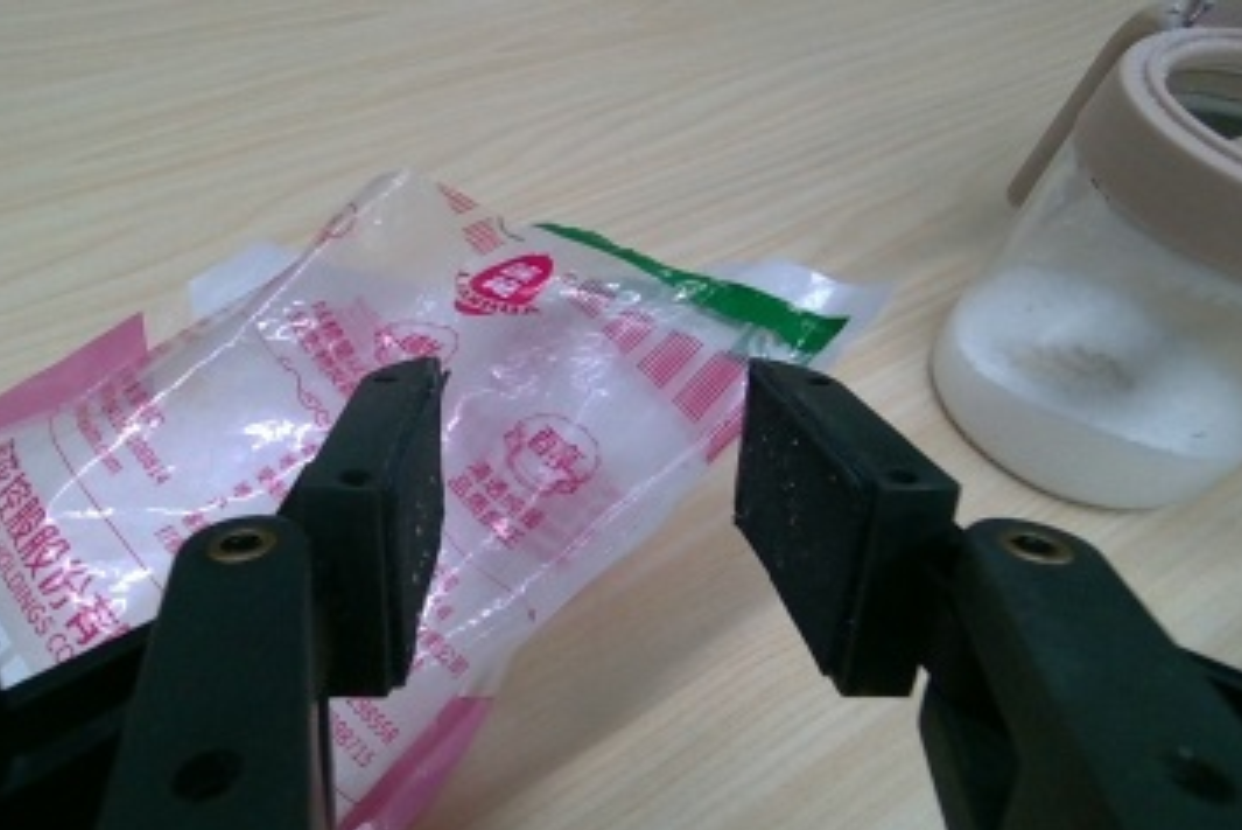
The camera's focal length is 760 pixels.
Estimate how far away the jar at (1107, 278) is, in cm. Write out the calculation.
Real span ≈ 10.6 cm
Endpoints: (1107, 78), (1107, 506)
Apparent span = 506 - 78 = 428 px
Distance from the camera = focal length · real span / apparent span = 760 · 10.6 / 428 = 18.8 cm
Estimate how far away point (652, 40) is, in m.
0.353
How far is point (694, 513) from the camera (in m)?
0.197
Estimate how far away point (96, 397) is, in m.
0.155
